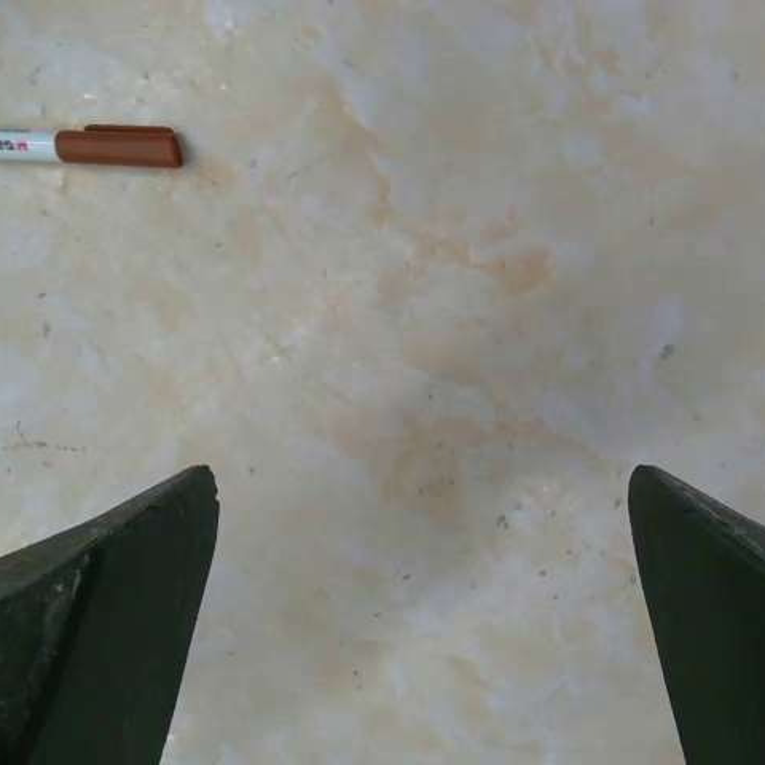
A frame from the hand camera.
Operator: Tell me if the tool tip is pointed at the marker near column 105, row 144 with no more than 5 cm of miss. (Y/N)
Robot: N.
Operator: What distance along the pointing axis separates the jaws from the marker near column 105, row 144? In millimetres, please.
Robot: About 133 mm, forward only.
